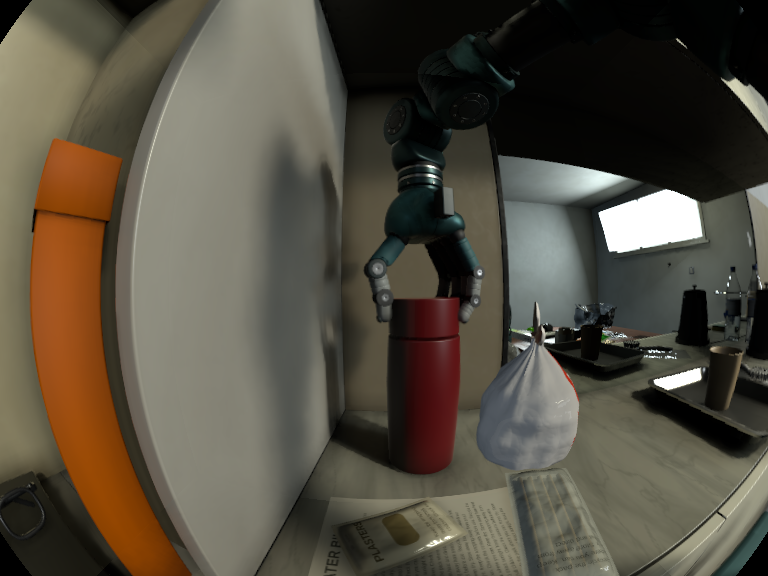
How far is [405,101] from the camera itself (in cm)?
29.9

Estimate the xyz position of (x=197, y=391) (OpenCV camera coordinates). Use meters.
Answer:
(-0.108, 0.060, 0.125)

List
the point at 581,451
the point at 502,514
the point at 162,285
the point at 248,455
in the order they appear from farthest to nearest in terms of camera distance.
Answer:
the point at 581,451
the point at 502,514
the point at 248,455
the point at 162,285

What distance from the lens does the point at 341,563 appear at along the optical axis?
14.8 cm

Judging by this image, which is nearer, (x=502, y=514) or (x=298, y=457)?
(x=502, y=514)

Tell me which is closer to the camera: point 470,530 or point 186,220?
point 186,220

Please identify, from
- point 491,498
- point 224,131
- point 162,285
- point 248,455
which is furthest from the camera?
point 491,498

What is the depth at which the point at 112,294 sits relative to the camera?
120 millimetres

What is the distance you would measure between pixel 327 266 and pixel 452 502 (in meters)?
0.364

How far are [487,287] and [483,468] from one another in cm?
31.5

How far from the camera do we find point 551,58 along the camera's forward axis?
1.118 feet

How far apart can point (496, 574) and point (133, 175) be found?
1.187 feet

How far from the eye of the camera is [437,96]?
24.8 cm

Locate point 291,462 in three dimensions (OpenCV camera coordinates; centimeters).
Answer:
(-9.8, 18.4, 23.8)

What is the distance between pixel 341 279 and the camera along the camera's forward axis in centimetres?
50.7

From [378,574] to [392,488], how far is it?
5.07 inches

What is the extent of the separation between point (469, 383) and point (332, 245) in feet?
1.171

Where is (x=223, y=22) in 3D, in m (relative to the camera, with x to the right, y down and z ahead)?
(-0.112, -0.185, 0.102)

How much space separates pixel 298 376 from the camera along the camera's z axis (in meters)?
0.284

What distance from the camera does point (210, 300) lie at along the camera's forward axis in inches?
5.72

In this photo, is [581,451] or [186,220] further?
[581,451]

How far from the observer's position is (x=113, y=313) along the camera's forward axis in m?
0.120

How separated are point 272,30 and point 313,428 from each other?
1.503 ft
